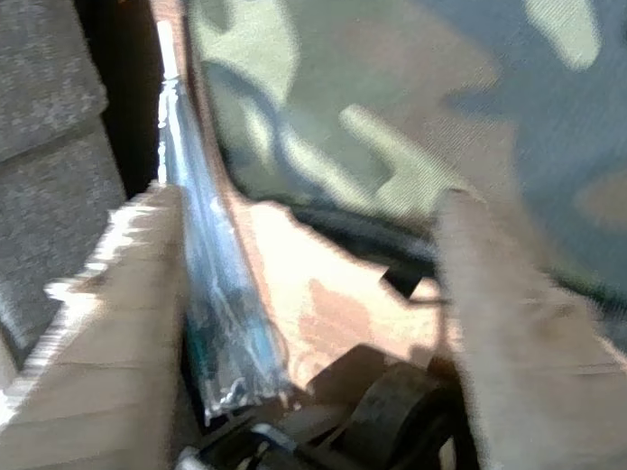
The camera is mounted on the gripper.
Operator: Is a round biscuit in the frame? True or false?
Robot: false
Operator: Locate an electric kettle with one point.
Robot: not in view
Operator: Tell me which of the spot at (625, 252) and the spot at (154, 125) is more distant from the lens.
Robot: the spot at (154, 125)
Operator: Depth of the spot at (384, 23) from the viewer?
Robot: roughly 30.5 centimetres
